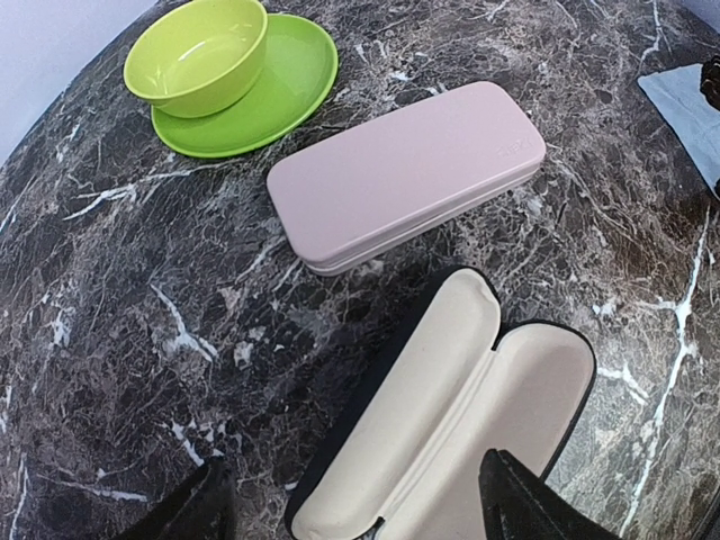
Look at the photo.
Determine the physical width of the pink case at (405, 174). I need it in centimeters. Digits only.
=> 7.1
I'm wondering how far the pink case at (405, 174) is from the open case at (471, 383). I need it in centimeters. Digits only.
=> 11.8
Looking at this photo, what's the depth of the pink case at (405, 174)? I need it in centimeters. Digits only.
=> 20.6
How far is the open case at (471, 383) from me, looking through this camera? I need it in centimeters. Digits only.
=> 19.2
